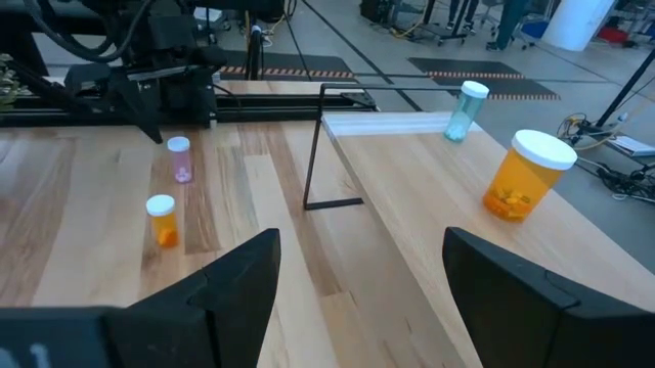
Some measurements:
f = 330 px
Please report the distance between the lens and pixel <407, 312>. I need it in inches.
14.6
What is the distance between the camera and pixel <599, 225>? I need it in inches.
80.0
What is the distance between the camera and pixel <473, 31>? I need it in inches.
205.3
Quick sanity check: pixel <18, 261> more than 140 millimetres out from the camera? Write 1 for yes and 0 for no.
1
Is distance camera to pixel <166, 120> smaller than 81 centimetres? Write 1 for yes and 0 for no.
1
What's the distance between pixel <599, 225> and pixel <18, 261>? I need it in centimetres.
259.3
